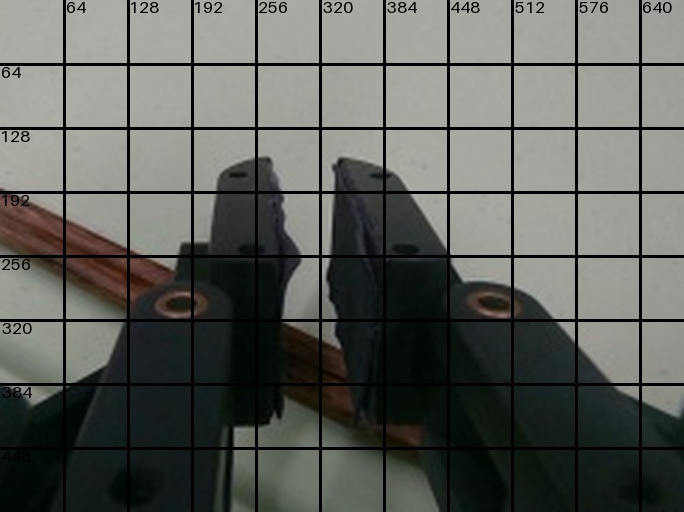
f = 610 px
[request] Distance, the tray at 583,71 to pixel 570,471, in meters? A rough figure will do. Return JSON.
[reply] {"result_m": 0.13}
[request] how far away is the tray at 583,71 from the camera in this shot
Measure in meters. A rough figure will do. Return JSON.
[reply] {"result_m": 0.16}
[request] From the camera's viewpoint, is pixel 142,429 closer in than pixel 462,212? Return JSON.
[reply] {"result": true}
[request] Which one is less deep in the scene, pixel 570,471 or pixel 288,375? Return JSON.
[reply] {"result": "pixel 570,471"}
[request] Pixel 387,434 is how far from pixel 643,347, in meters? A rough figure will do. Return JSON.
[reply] {"result_m": 0.06}
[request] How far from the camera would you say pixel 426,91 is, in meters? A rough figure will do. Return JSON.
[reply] {"result_m": 0.15}
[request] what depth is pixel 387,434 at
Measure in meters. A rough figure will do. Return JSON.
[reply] {"result_m": 0.11}
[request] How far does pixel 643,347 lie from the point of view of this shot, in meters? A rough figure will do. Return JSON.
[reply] {"result_m": 0.13}
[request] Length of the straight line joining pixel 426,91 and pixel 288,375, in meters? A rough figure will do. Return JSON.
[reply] {"result_m": 0.08}
